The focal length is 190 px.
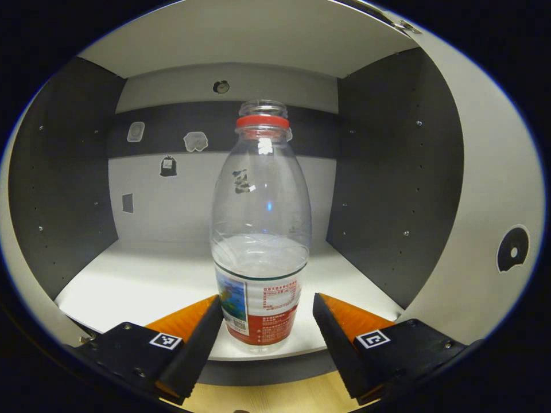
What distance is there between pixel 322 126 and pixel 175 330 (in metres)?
0.410

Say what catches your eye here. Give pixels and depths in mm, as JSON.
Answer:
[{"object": "bottle", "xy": [260, 229], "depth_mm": 89}]

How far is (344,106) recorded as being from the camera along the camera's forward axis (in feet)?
1.008

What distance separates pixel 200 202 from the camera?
0.331 meters

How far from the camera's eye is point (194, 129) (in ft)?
0.959

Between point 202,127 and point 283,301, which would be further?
point 202,127

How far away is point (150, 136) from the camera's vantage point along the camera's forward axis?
27.4cm

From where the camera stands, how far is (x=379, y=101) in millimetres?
210

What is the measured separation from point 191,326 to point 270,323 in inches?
1.97

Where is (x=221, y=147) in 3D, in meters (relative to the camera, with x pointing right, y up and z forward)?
(-0.099, 0.125, 0.312)

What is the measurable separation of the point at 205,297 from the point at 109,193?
1.061ft

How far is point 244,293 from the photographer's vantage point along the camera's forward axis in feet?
0.288

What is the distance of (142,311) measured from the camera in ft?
0.462

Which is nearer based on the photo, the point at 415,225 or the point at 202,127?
the point at 415,225

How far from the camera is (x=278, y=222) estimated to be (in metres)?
0.089

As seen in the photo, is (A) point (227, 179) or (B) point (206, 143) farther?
(B) point (206, 143)

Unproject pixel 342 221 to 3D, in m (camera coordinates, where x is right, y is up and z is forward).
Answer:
(0.131, -0.033, 0.342)

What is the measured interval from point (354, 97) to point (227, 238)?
36.0 centimetres
